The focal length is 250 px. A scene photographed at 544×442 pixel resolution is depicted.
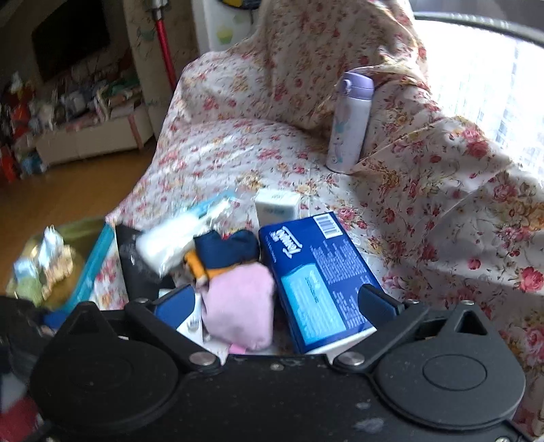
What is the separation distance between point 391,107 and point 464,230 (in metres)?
0.280

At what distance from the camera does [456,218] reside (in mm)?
213

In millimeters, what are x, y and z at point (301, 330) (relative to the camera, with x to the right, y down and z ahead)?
(19, 94, 208)

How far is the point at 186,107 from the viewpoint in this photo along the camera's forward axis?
29.15 inches

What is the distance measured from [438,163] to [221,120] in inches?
25.87

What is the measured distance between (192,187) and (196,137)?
245 mm

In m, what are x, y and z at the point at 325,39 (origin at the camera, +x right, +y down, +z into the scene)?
(0.113, -0.453, 0.498)

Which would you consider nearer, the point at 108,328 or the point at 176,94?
the point at 108,328

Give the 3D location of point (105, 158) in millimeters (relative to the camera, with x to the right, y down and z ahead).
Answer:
(-1352, -508, 1587)

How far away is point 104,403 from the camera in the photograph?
3.3 centimetres

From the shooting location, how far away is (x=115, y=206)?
1141mm

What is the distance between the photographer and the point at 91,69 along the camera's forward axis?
155.9cm

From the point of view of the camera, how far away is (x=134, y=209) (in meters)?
0.449

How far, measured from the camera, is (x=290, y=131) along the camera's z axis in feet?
2.162

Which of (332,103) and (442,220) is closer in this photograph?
(442,220)

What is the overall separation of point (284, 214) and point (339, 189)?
16.4 cm

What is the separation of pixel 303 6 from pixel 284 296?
710 mm

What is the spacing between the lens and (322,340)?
0.649 feet

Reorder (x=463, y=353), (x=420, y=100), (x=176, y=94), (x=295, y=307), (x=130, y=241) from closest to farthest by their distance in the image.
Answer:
(x=463, y=353) < (x=295, y=307) < (x=130, y=241) < (x=420, y=100) < (x=176, y=94)

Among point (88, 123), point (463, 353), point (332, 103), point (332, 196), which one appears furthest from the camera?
point (88, 123)

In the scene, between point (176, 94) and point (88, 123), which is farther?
point (88, 123)

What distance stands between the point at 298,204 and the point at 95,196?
1.471 metres

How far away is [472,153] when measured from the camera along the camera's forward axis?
0.215 meters
